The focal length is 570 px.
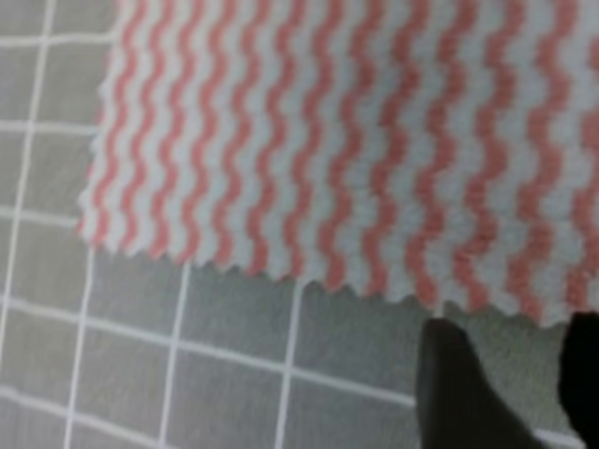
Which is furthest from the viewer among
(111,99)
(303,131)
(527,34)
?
(111,99)

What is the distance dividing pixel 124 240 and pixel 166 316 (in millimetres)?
36

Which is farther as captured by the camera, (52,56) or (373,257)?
(52,56)

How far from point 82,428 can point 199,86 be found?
0.143m

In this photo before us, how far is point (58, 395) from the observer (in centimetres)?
23.7

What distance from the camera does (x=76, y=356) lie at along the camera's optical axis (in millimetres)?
235

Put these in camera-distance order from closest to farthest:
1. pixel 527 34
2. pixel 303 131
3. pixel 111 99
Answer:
pixel 527 34, pixel 303 131, pixel 111 99

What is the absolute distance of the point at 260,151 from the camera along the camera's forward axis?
20.4cm

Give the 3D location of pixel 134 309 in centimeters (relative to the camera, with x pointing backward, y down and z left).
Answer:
(-22.4, 2.7, 6.1)

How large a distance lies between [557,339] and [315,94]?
10.8cm

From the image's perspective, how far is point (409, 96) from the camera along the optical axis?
0.183 meters

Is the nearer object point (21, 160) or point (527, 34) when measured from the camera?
point (527, 34)

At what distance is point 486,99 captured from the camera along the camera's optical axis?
173mm

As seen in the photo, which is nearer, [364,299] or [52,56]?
[364,299]

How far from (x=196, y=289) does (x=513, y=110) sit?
0.406ft

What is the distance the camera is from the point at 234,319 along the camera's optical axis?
0.205m

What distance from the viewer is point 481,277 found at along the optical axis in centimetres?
16.9

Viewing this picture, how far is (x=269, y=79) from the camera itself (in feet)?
0.670

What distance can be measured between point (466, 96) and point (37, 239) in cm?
18.3

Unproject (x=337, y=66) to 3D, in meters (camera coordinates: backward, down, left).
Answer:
(-0.194, -0.059, -0.016)

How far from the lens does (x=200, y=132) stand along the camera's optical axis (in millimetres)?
215

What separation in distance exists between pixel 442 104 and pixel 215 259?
3.73 inches

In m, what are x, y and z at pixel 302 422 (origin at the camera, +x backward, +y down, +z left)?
(-0.191, 0.061, -0.005)
